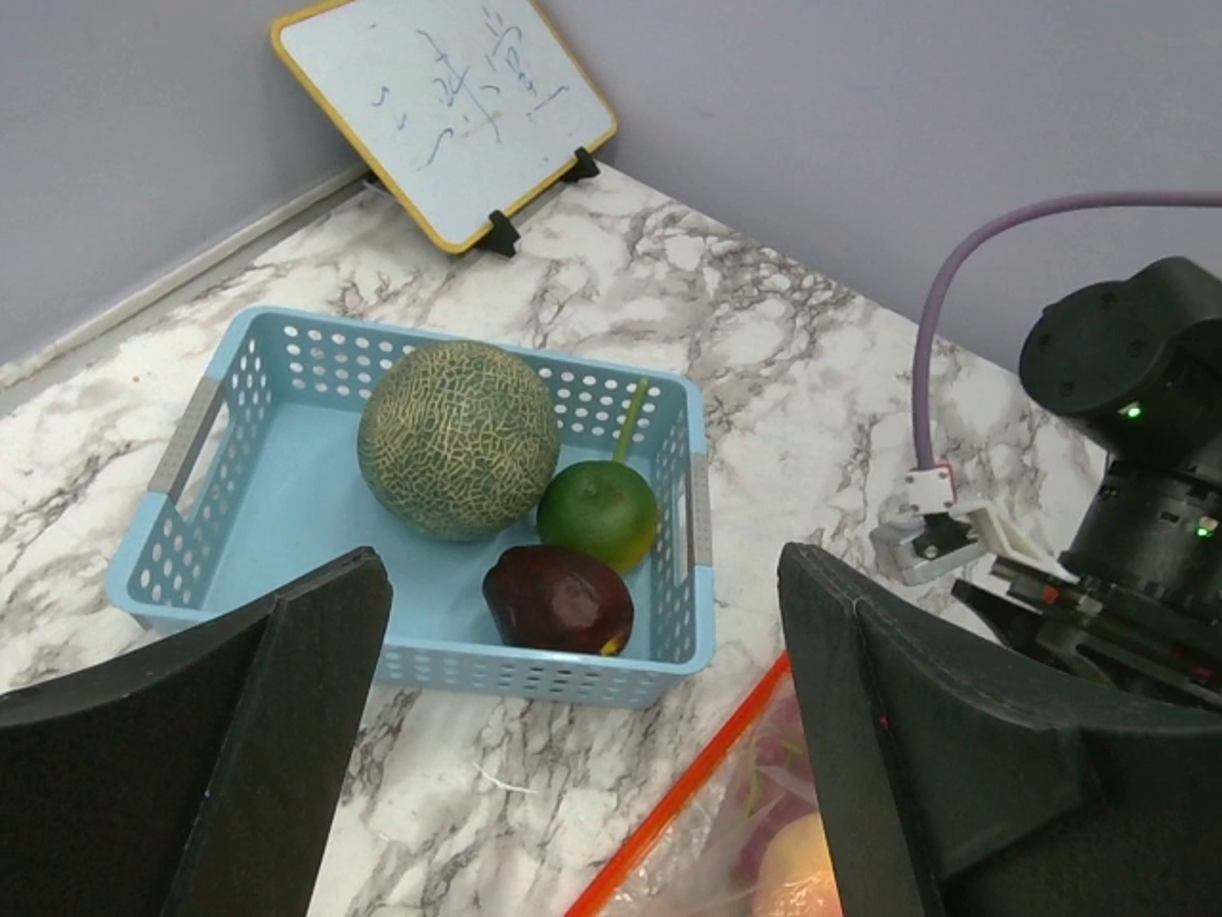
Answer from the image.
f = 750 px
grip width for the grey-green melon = 0.11 m
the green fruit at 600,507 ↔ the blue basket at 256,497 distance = 0.22 m
